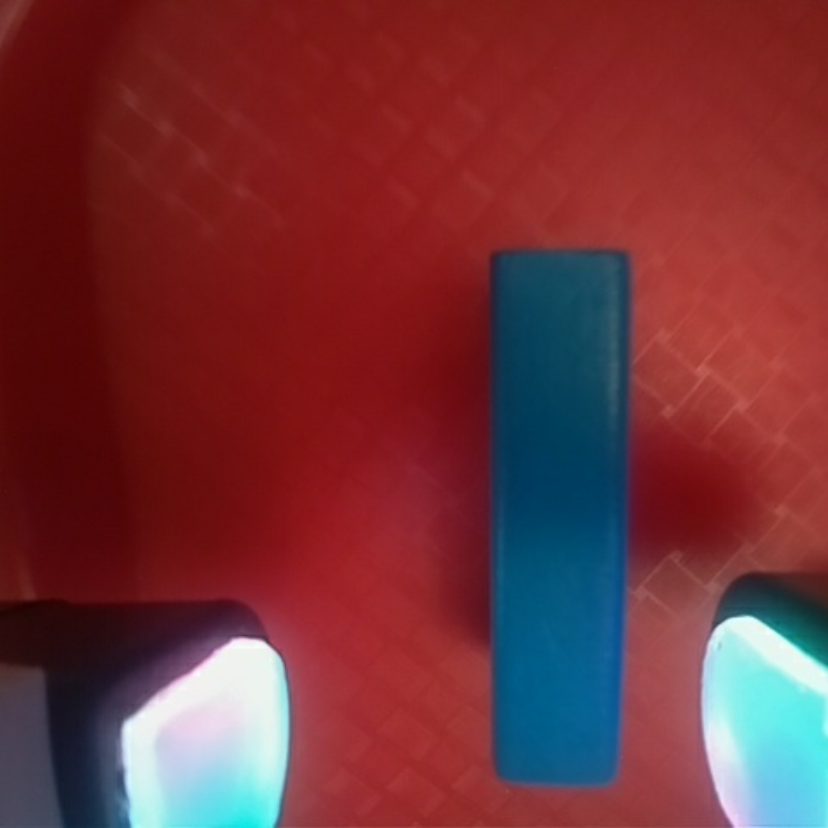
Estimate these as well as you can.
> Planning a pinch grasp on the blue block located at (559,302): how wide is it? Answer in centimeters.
1.8 centimeters
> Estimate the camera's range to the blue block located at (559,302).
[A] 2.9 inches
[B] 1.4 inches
[A]
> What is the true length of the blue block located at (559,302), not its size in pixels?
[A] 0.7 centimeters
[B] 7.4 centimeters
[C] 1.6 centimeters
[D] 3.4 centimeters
[B]
